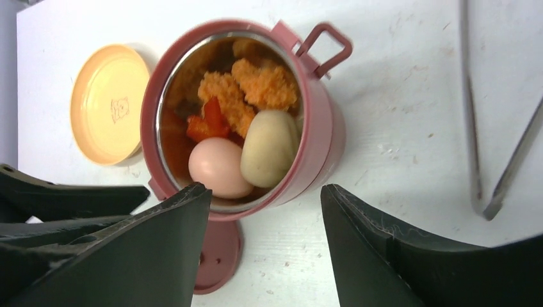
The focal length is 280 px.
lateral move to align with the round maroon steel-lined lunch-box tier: Left: 55 mm
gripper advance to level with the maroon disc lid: 61 mm
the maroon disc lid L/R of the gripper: Left
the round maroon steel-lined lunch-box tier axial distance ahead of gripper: 128 mm
